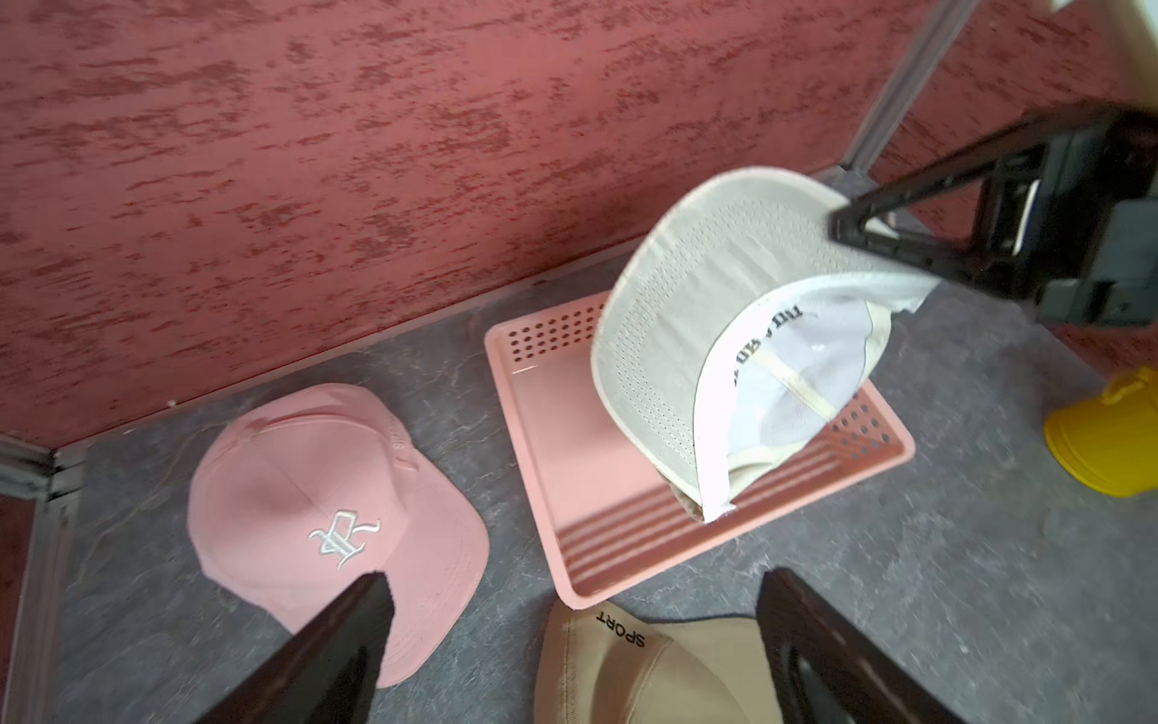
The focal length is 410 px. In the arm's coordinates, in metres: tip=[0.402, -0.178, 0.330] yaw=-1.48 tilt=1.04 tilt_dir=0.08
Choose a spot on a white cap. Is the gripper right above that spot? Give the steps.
White cap: pixel (720, 350)
Where the gripper would land: (570, 623)
Offset right in the picture ≈ 0.093 m
Offset up in the picture ≈ 0.133 m
Picture right, in the arm's axes = (cos(yaw), sin(yaw)) = (cos(-1.48), sin(-1.48)) = (0.091, -0.996)
Picture up, in the arm's axes = (-sin(yaw), cos(yaw)) = (0.996, 0.091)
Move = offset right * picture right + offset up * picture up = 0.093 * (0.091, -0.996) + 0.133 * (0.996, 0.091) = (0.141, -0.081) m
Goal = tip + move = (0.402, -0.178) + (0.141, -0.081) = (0.543, -0.259) m
Distance to move = sqrt(0.141^2 + (-0.081)^2) = 0.163 m
Lined up (within 0.02 m)? 0.163 >= 0.02, so no
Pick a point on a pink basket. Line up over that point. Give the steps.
Pink basket: pixel (583, 595)
Where the gripper would land: (570, 623)
Offset right in the picture ≈ 0.011 m
Offset up in the picture ≈ 0.016 m
Picture right, in the arm's axes = (cos(yaw), sin(yaw)) = (cos(-1.48), sin(-1.48)) = (0.091, -0.996)
Picture up, in the arm's axes = (-sin(yaw), cos(yaw)) = (0.996, 0.091)
Move = offset right * picture right + offset up * picture up = 0.011 * (0.091, -0.996) + 0.016 * (0.996, 0.091) = (0.017, -0.009) m
Goal = tip + move = (0.402, -0.178) + (0.017, -0.009) = (0.419, -0.187) m
Distance to move = sqrt(0.017^2 + (-0.009)^2) = 0.019 m
Lined up to begin with (within 0.02 m)? 0.019 < 0.02, so yes
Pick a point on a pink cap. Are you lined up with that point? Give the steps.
Pink cap: pixel (326, 489)
Where the gripper would land: (570, 623)
Offset right in the picture ≈ -0.195 m
Offset up in the picture ≈ 0.085 m
Picture right, in the arm's axes = (cos(yaw), sin(yaw)) = (cos(-1.48), sin(-1.48)) = (0.091, -0.996)
Picture up, in the arm's axes = (-sin(yaw), cos(yaw)) = (0.996, 0.091)
Move = offset right * picture right + offset up * picture up = -0.195 * (0.091, -0.996) + 0.085 * (0.996, 0.091) = (0.067, 0.202) m
Goal = tip + move = (0.402, -0.178) + (0.067, 0.202) = (0.469, 0.024) m
Distance to move = sqrt(0.067^2 + 0.202^2) = 0.213 m
Lined up (within 0.02 m)? 0.213 >= 0.02, so no
